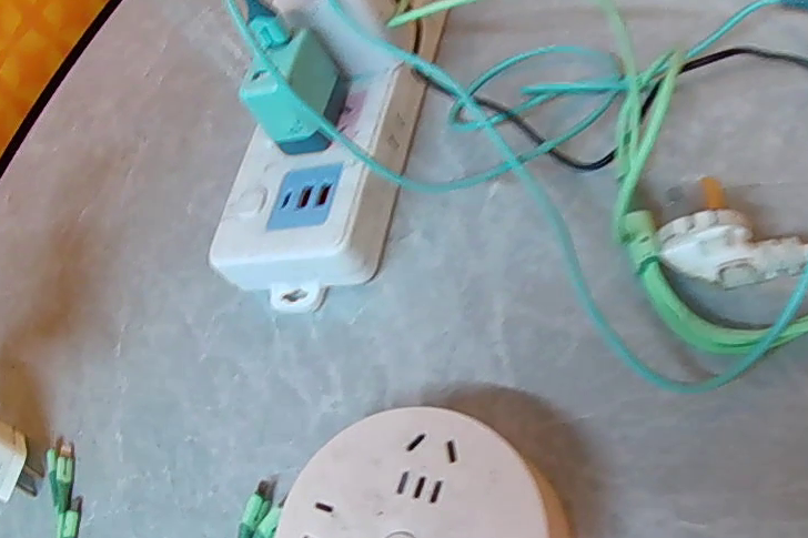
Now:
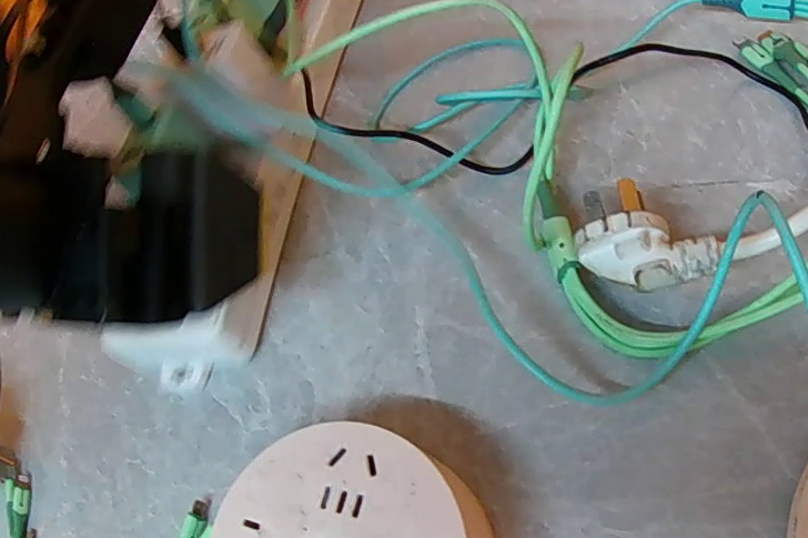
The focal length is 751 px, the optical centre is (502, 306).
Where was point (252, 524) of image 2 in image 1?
[324, 506]
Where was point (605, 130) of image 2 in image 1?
[686, 127]
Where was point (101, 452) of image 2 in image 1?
[161, 428]
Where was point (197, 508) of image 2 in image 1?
[261, 488]
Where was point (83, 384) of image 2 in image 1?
[143, 359]
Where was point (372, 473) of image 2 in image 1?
[451, 459]
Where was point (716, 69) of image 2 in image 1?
[794, 71]
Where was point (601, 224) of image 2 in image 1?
[686, 221]
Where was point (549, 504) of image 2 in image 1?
[625, 495]
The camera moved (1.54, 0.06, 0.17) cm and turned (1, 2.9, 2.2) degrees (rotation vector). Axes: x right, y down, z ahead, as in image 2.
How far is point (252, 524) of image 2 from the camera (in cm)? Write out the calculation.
Same point in image 1: (324, 506)
Lens distortion: too large to triangulate
Depth ≈ 23.6 cm
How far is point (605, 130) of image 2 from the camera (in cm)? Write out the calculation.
Same point in image 1: (686, 127)
Lens distortion: too large to triangulate
Depth ≈ 30.5 cm
